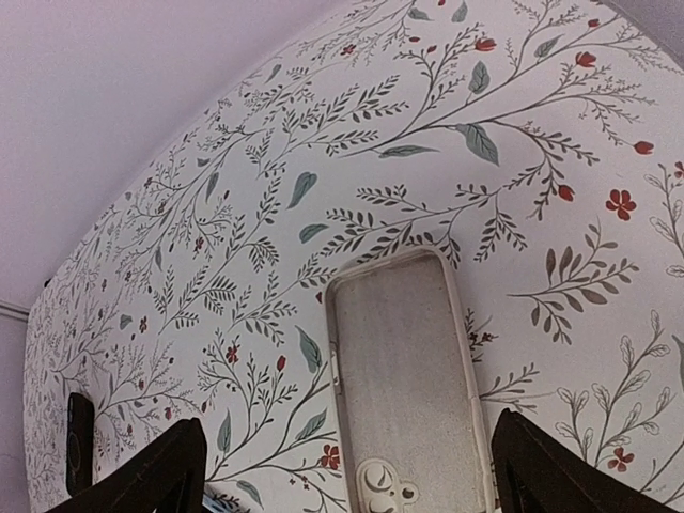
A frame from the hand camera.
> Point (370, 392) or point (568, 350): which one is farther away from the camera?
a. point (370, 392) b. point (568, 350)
a.
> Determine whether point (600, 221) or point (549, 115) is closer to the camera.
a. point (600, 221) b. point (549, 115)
a.
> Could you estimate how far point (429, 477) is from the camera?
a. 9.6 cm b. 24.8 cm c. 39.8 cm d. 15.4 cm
d.
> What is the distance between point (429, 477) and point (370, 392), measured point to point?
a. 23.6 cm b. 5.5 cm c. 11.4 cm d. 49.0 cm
b.
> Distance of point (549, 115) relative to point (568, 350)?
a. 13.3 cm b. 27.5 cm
a.
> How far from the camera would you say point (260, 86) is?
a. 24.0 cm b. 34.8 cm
b.
